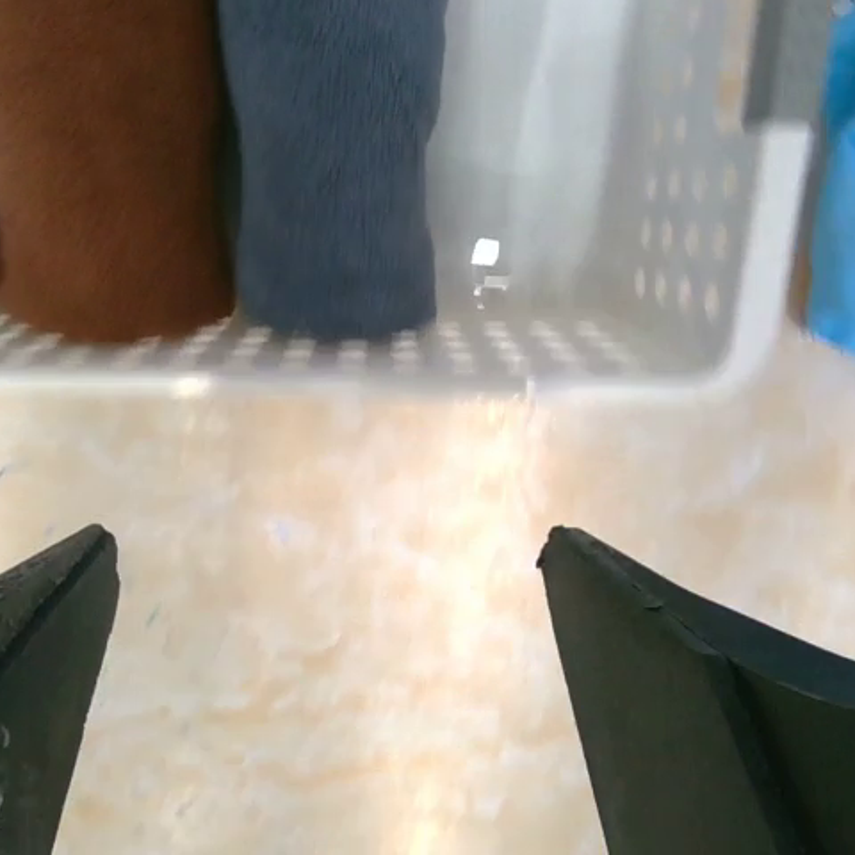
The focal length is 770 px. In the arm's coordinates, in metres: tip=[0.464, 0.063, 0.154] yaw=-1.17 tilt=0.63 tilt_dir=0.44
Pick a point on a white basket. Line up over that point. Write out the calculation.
White basket: at (189, 357)
Going straight down, the gripper lands at: (352, 400)
Offset right in the picture ≈ -0.041 m
Offset up in the picture ≈ 0.026 m
Picture right, in the arm's axes = (cos(yaw), sin(yaw)) = (cos(-1.17), sin(-1.17)) = (0.390, -0.921)
Picture up, in the arm's axes = (-sin(yaw), cos(yaw)) = (0.921, 0.390)
Move = offset right * picture right + offset up * picture up = -0.041 * (0.390, -0.921) + 0.026 * (0.921, 0.390) = (0.008, 0.048) m
New position = tip + move = (0.464, 0.063) + (0.008, 0.048) = (0.472, 0.111) m
Distance to move = sqrt(0.008^2 + 0.048^2) = 0.049 m
Lined up to begin with (within 0.02 m)? 0.049 >= 0.02, so no
